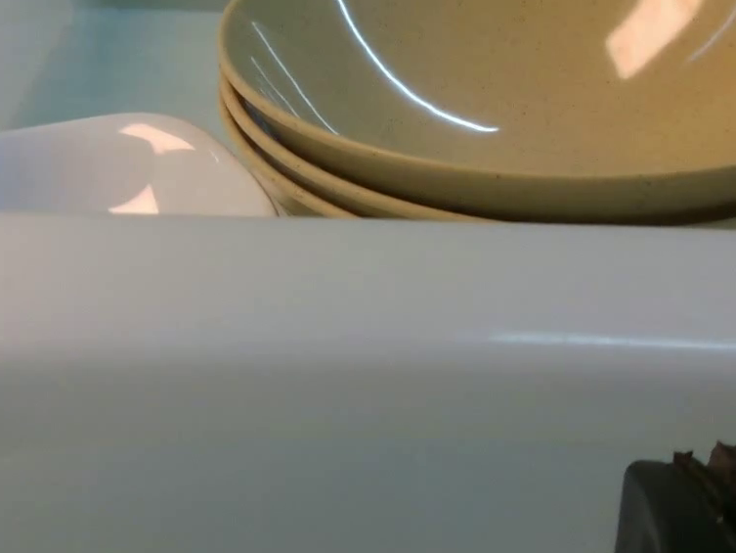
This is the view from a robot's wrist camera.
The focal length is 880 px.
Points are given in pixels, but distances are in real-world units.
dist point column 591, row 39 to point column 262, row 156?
16.8 cm

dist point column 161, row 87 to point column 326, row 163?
27.8 cm

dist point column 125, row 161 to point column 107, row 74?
22.4 cm

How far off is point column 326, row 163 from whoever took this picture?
25.4 cm

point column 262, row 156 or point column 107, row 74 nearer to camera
point column 262, row 156

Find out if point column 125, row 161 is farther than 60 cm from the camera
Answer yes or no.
no

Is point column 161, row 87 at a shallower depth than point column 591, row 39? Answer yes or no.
no

